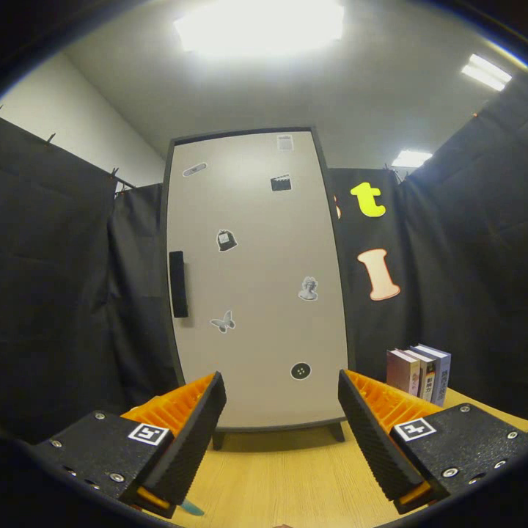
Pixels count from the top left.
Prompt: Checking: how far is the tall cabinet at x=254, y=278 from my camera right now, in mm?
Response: Estimated at 433mm.

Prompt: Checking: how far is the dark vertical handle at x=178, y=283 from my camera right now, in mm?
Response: Estimated at 416mm.

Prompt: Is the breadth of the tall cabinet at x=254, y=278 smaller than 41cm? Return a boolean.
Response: True

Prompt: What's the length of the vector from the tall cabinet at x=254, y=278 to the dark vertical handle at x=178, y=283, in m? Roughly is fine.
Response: Best guess: 0.14m.

